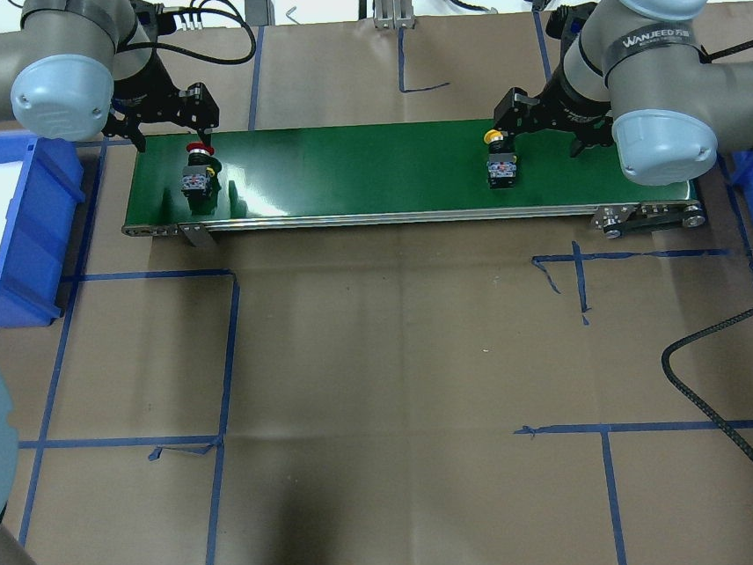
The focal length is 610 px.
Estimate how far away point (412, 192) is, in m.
0.86
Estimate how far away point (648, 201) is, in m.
0.83
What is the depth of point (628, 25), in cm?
52.1
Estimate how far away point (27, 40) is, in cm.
52.0
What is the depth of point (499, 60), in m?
1.03
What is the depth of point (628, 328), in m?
0.83
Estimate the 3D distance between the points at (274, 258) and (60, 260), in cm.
31.2
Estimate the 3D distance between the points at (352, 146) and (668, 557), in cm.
66.4
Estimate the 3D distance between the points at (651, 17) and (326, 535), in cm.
64.7
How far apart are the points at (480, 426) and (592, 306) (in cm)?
22.7
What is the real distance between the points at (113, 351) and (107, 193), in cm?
26.2
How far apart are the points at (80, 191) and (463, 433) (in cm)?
67.7
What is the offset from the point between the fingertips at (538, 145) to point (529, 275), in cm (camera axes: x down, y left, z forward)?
17.2, 0.0, 5.7
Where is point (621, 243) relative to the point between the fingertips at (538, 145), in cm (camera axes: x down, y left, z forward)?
12.6, -13.3, 6.3
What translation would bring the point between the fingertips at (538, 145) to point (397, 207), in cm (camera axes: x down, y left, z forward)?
7.8, 18.7, 3.3
